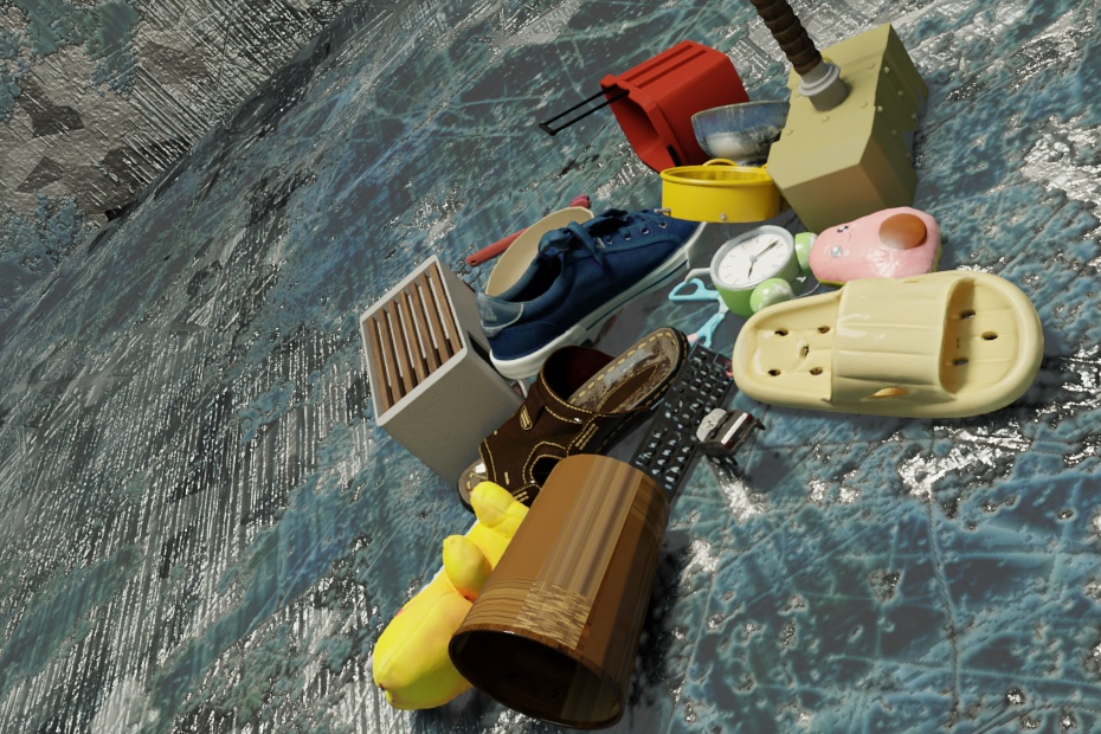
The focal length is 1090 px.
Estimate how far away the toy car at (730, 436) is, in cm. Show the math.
Edges: (745, 411), (705, 455)
Physical size parallel to the image plane ≈ 4.7 cm
Apparent size = √((745 - 705)² + (455 - 411)²) = 59 px
Distance from the camera = focal length × physical size / apparent size = 1090 × 4.7 / 59 = 86.8 cm
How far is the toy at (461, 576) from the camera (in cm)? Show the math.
Edges: (522, 503), (392, 707)
Physical size parallel to the image plane ≈ 20.0 cm
Apparent size = √((522 - 392)² + (707 - 503)²) = 242 px
Distance from the camera = focal length × physical size / apparent size = 1090 × 20.0 / 242 = 90.1 cm
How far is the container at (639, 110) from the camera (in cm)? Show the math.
Edges: (549, 135), (726, 55)
Physical size parallel to the image plane ≈ 21.4 cm
Apparent size = √((726 - 549)² + (135 - 55)²) = 194 px
Distance from the camera = focal length × physical size / apparent size = 1090 × 21.4 / 194 = 120.2 cm
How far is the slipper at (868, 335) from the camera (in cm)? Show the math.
Edges: (735, 343), (1044, 343)
Physical size parallel to the image plane ≈ 23.0 cm
Apparent size = 1044 - 735 = 309 px
Distance from the camera = focal length × physical size / apparent size = 1090 × 23.0 / 309 = 81.1 cm
